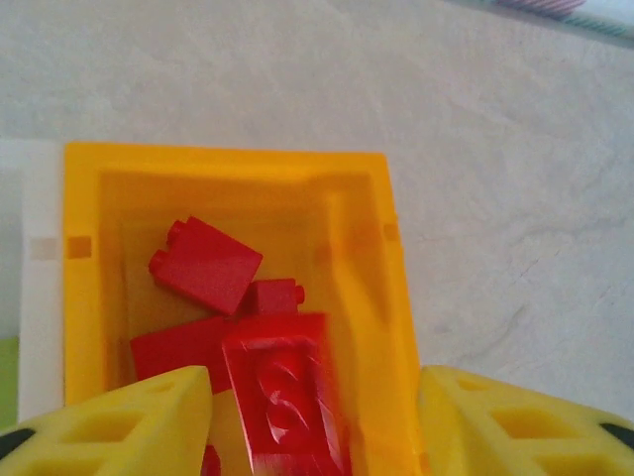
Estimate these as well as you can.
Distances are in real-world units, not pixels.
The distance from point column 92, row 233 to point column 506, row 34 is 14.2 inches.
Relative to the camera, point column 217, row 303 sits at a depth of 6.8 inches.
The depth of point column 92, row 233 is 4.8 inches.
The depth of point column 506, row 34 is 13.0 inches.
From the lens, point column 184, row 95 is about 8.7 inches away.
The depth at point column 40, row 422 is 2.6 inches.
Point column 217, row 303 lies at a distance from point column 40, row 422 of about 4.3 inches.
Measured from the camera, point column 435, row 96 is 11.3 inches away.
